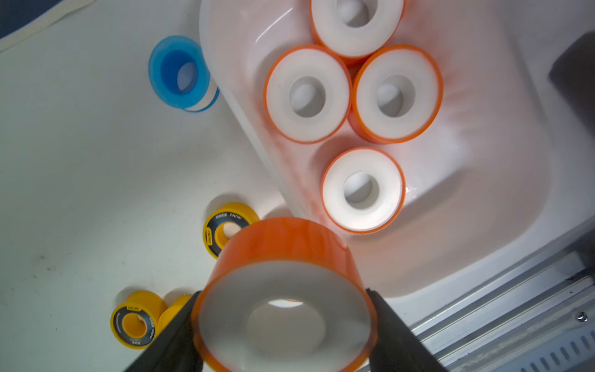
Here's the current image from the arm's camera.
(1) how far away is point [125, 327] from the camera in this shot
No need to be exact. Say it as you would aloud.
Solution: twenty-three centimetres
(2) Now find how far point [199, 349] is from point [348, 153]. No need to be exact. Say it as you would aloud.
Solution: fifteen centimetres
(3) Please report the distance between the lens and point [73, 296]. No need to be exact. Say it as you would aloud.
Solution: twenty-five centimetres
(4) Work out how far point [116, 297] is from the camera's viewpoint. No need to be exact. Say it as you would aloud.
Solution: twenty-four centimetres
(5) Work out which of point [348, 153] and point [287, 237] is closer to the camera.
Solution: point [287, 237]
(6) nearer the camera? point [199, 349] or point [52, 287]
Solution: point [199, 349]
